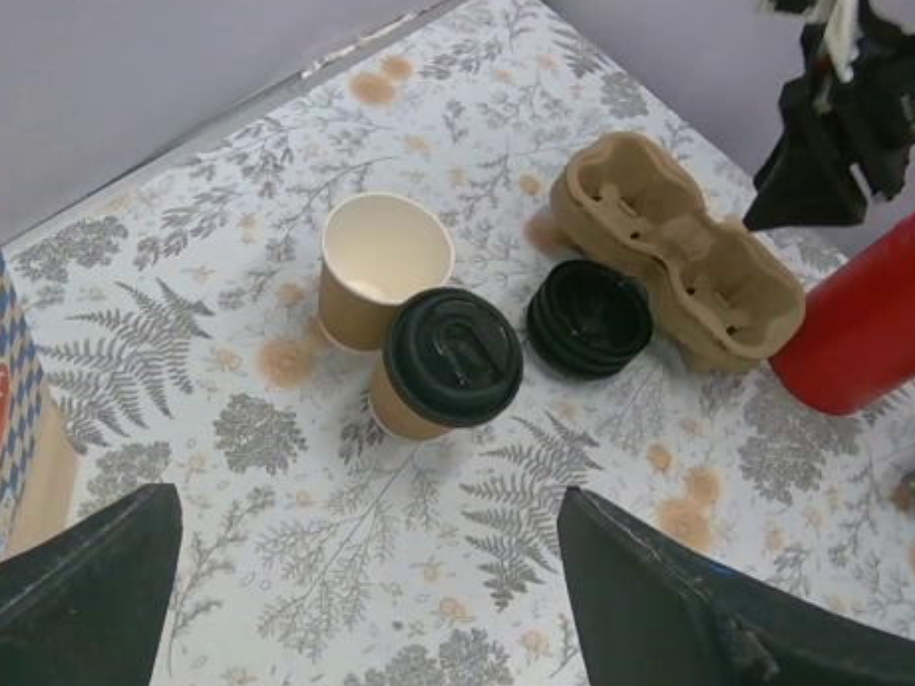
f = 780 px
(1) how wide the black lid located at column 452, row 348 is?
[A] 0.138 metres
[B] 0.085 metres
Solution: [B] 0.085 metres
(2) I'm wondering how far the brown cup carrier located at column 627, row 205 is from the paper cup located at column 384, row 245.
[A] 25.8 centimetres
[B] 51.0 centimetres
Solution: [A] 25.8 centimetres
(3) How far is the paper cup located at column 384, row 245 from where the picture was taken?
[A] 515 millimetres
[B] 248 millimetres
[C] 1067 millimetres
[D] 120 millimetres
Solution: [A] 515 millimetres
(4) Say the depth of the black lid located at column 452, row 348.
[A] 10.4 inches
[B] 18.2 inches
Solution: [B] 18.2 inches
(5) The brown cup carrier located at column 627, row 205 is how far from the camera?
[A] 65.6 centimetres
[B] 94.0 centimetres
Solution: [A] 65.6 centimetres
